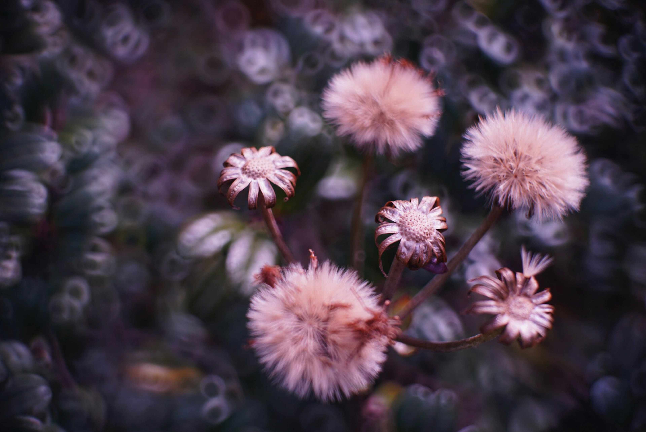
What's the actual width across the dandelion seed at 321,331 in inches? Reply in plain English.
To fit around the dandelion seed at 321,331, the fingers should spread 0.9 in.
What's the overall length of the textured flower disc at 258,175 in inches? Reply in plain English.
The longest side of the textured flower disc at 258,175 is approximately 0.5 in.
Estimate the true distance between the textured flower disc at 258,175 and the dandelion seed at 321,331. [inches] Reply in plain English.
Taking depth into account, the textured flower disc at 258,175 and the dandelion seed at 321,331 are 1.1 in apart.
